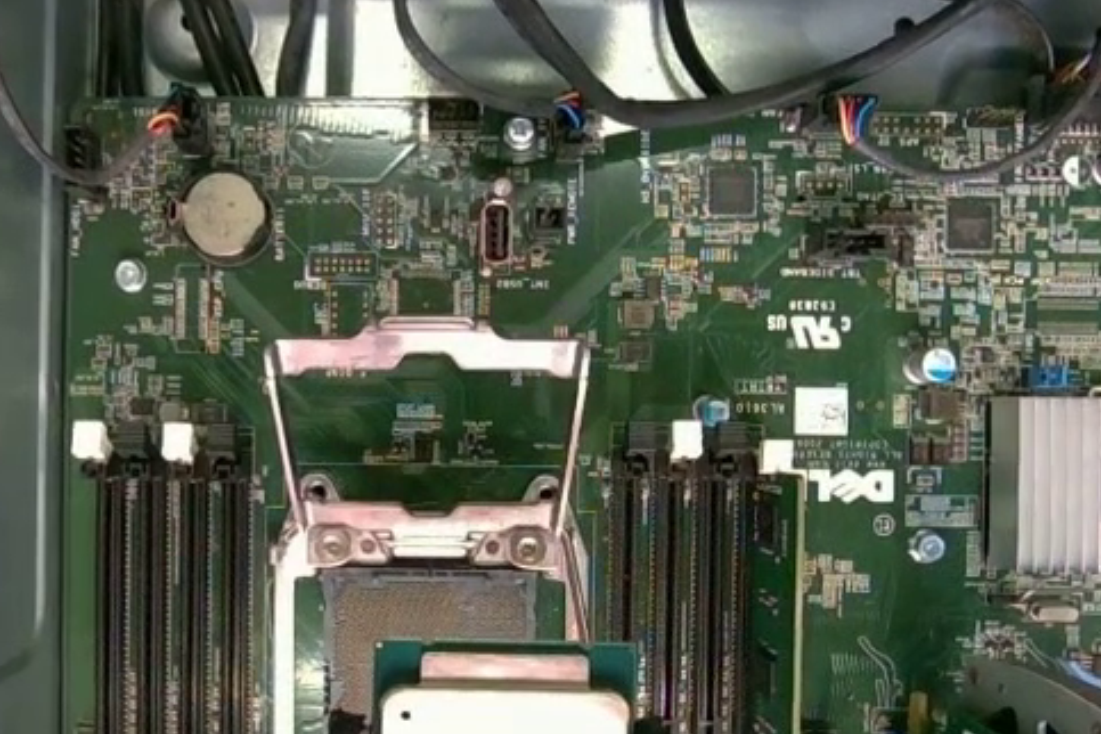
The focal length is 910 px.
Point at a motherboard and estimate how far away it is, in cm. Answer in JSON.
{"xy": [730, 400], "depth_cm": 22.4}
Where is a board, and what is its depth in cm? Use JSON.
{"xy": [741, 263], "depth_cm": 22.4}
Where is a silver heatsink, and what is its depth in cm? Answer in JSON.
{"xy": [1081, 466], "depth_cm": 21.1}
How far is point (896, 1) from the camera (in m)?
0.24
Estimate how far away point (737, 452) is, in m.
0.21
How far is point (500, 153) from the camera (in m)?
0.22
